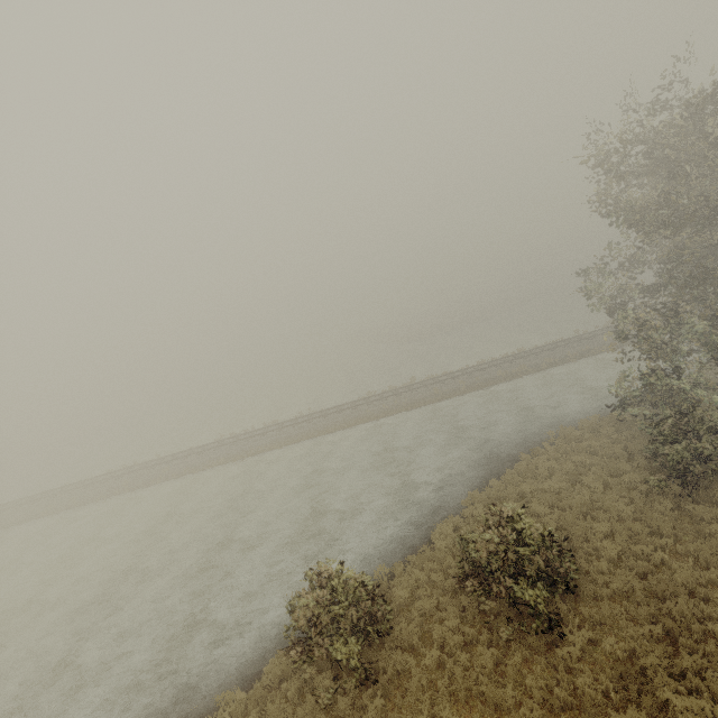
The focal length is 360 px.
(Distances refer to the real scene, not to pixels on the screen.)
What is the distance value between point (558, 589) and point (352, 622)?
239 inches

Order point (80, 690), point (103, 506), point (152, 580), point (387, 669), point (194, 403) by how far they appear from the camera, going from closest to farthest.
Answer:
point (387, 669) < point (80, 690) < point (152, 580) < point (103, 506) < point (194, 403)

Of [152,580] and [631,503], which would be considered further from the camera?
[152,580]

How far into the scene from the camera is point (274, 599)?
14297mm

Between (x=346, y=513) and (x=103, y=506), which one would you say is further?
(x=103, y=506)

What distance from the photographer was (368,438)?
91.3 ft

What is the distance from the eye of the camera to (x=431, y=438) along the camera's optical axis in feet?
81.3

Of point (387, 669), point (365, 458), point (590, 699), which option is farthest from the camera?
point (365, 458)

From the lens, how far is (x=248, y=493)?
79.4ft

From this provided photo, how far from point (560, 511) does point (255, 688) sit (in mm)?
12108

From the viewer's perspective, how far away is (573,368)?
102ft

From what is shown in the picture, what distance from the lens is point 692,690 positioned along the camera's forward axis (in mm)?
8000

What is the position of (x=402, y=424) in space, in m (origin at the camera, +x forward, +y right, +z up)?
(28.62, 3.44, -5.23)

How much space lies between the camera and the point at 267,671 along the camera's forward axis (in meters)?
11.0

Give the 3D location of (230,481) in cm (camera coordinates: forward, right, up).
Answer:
(2681, -959, -917)

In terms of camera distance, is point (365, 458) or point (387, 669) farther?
point (365, 458)

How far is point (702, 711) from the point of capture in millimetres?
7398

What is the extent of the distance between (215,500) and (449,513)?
53.0 feet

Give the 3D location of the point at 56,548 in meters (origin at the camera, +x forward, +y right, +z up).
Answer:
(24.25, -20.42, -12.77)

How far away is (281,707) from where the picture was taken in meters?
9.77

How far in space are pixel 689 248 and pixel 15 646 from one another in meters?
33.5

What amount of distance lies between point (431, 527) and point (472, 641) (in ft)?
17.7
